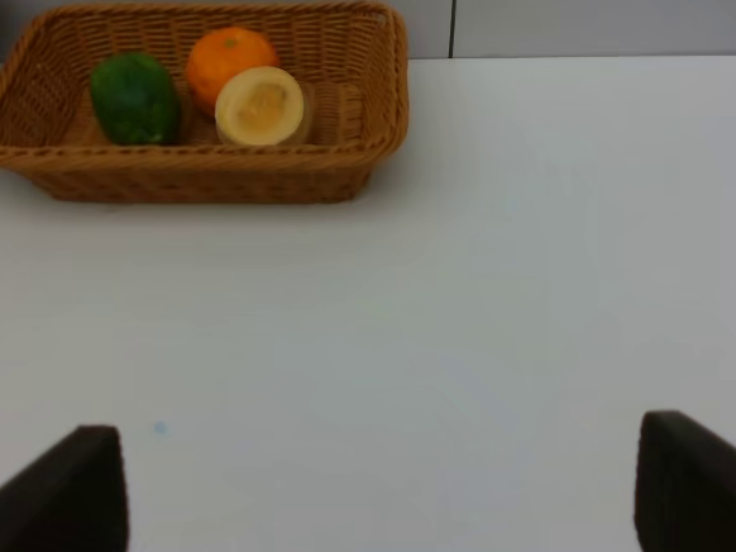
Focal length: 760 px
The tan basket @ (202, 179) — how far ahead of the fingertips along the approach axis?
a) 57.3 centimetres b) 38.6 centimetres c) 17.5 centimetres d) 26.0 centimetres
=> b)
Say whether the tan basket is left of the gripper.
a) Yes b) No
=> a)
